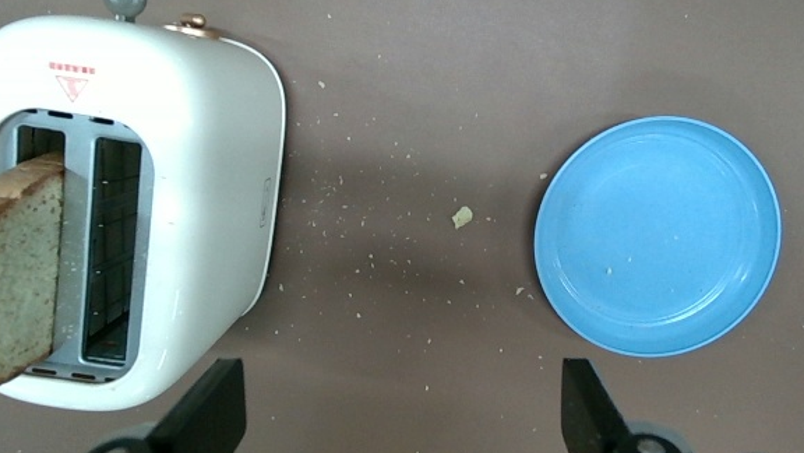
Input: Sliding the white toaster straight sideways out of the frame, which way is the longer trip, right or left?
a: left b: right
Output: b
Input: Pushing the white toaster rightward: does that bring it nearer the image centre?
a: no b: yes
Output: b
